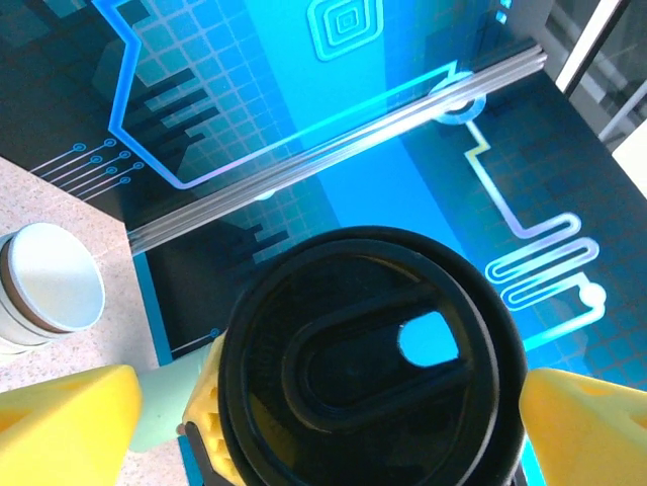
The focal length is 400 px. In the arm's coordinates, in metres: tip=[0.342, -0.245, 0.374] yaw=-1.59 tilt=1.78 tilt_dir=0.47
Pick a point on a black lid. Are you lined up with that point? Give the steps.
Black lid: pixel (374, 345)
Going straight down, the gripper lands at: (328, 387)
Error right in the image ≈ -0.002 m
Error up in the image ≈ 0.011 m
Image right, in the arm's axes = (cos(yaw), sin(yaw)) = (cos(-1.59), sin(-1.59)) = (-0.019, -1.000)
Image up, in the arm's axes = (-sin(yaw), cos(yaw)) = (1.000, -0.019)
Move = error right * image right + error up * image up = -0.002 * (-0.019, -1.000) + 0.011 * (1.000, -0.019) = (0.011, 0.002) m
New position = tip + move = (0.342, -0.245) + (0.011, 0.002) = (0.353, -0.243) m
Distance to move = sqrt(0.011^2 + 0.002^2) = 0.011 m
Lined up (within 0.02 m)? 0.011 < 0.02, so yes
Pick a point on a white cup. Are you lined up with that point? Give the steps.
White cup: pixel (45, 289)
Going straight down, the gripper lands at: (328, 387)
Error right in the image ≈ -0.096 m
Error up in the image ≈ 0.181 m
Image right, in the arm's axes = (cos(yaw), sin(yaw)) = (cos(-1.59), sin(-1.59)) = (-0.019, -1.000)
Image up, in the arm's axes = (-sin(yaw), cos(yaw)) = (1.000, -0.019)
Move = error right * image right + error up * image up = -0.096 * (-0.019, -1.000) + 0.181 * (1.000, -0.019) = (0.183, 0.093) m
New position = tip + move = (0.342, -0.245) + (0.183, 0.093) = (0.525, -0.152) m
Distance to move = sqrt(0.183^2 + 0.093^2) = 0.205 m
Lined up (within 0.02 m)? 0.205 >= 0.02, so no
